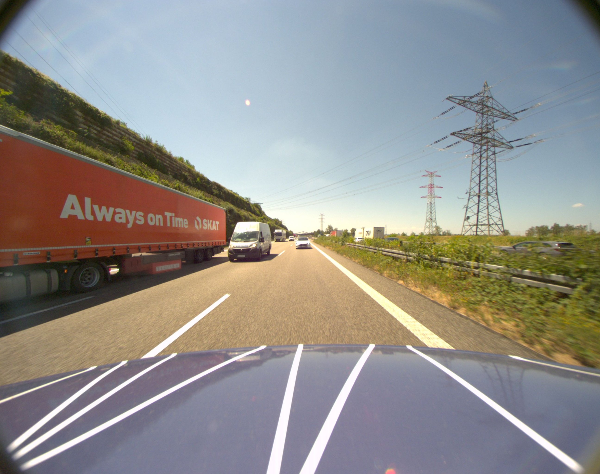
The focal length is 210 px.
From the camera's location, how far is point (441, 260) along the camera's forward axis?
6957 mm

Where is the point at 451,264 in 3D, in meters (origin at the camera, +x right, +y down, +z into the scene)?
(4.37, 0.74, 6.11)

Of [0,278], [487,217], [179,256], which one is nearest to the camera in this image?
[0,278]

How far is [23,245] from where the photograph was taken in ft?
15.8

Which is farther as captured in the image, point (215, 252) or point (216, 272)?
point (215, 252)

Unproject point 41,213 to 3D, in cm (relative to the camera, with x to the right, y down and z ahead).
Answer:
(-634, -64, 515)

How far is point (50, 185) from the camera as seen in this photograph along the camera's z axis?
5.35 meters

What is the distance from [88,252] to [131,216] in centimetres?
209

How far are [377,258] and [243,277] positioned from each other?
23.2 ft

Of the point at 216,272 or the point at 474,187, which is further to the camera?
the point at 474,187

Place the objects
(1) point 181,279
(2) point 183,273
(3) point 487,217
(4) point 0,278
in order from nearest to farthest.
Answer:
(4) point 0,278
(1) point 181,279
(2) point 183,273
(3) point 487,217

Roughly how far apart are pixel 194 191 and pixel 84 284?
32948 millimetres

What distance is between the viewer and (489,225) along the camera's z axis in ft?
157

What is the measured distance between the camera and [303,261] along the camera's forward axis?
13.5 meters

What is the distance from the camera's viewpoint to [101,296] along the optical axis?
6344mm

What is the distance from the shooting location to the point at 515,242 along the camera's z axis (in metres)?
26.4

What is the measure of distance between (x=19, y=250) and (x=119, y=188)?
3.30m

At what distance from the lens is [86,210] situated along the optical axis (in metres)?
6.26

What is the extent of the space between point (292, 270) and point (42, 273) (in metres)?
8.01

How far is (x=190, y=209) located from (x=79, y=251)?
21.2 feet

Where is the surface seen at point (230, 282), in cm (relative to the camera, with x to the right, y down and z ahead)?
(-266, 160, 791)

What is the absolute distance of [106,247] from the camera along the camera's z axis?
6848 millimetres
